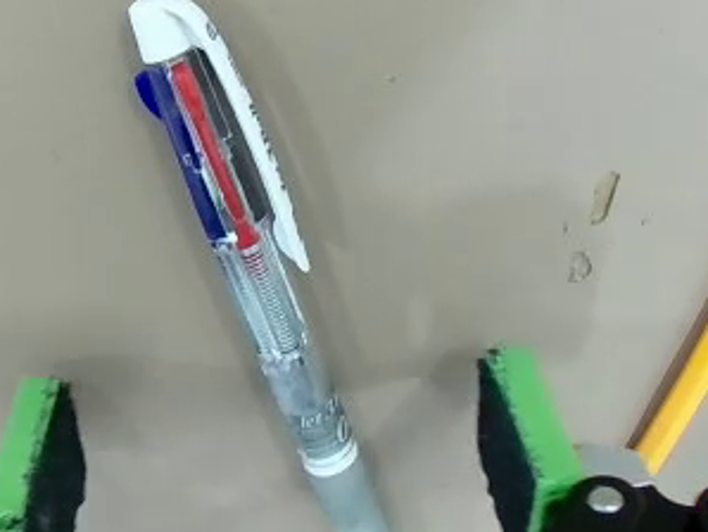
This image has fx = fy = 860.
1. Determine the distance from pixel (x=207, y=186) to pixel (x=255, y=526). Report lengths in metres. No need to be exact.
About 0.09 metres apart.
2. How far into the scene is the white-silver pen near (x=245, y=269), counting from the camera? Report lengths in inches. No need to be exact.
The depth is 5 inches.
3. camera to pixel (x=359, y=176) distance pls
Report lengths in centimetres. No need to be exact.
Somewhere near 14 centimetres.
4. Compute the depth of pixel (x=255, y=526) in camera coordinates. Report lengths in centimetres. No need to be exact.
Approximately 18 centimetres.
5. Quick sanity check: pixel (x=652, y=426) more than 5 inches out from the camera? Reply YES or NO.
YES
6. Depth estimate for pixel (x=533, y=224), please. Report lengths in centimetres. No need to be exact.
I'd estimate 15 centimetres.
